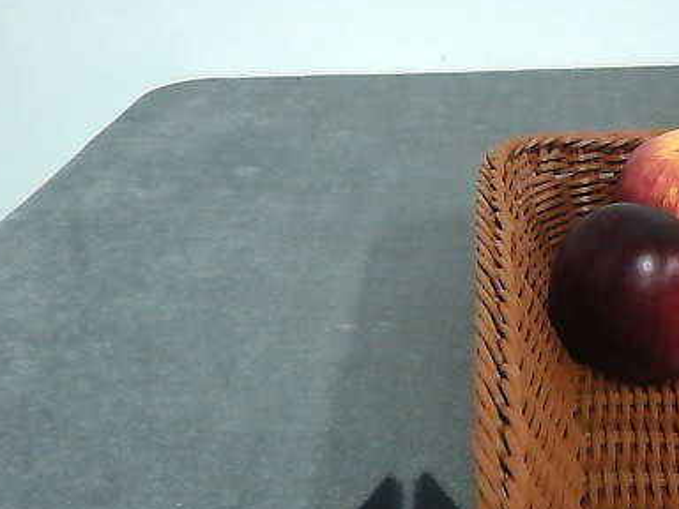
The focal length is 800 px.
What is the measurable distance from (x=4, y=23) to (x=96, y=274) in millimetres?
402

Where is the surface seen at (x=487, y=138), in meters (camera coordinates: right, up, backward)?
(0.104, 0.082, -0.567)

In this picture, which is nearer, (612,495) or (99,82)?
(612,495)

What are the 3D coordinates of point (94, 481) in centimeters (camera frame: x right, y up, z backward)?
(-8.9, -8.3, -29.8)

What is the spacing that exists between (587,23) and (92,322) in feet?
1.585

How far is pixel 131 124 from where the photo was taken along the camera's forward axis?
2.188 ft

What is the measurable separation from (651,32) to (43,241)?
504mm

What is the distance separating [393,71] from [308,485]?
0.491 metres

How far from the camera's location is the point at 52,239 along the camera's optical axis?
0.474 meters

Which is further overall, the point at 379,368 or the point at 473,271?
the point at 473,271

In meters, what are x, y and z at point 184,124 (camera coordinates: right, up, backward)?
(-0.120, 0.101, -0.653)

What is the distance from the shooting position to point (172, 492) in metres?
0.289

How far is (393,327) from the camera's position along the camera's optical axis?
1.207ft

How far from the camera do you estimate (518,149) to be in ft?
1.257

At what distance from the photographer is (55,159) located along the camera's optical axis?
2.594ft

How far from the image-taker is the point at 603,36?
0.675 metres

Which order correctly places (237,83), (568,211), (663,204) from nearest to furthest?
(663,204) → (568,211) → (237,83)

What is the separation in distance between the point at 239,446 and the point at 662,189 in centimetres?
19.6

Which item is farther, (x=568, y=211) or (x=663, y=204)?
(x=568, y=211)

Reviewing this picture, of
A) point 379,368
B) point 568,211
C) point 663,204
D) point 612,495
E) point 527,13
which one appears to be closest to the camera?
point 612,495

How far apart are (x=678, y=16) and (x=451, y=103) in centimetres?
20.6

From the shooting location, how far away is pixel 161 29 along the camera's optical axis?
71.9 centimetres

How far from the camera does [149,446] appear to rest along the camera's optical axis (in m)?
0.312
